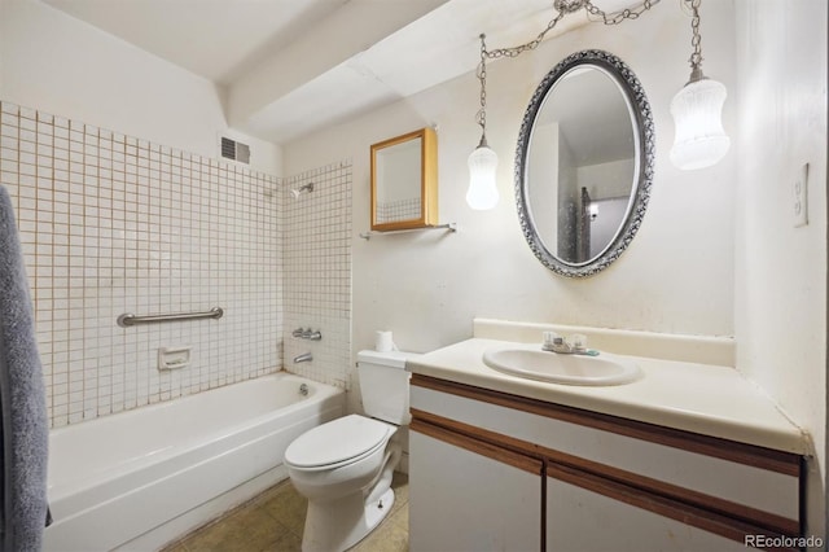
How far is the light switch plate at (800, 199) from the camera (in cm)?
56.3
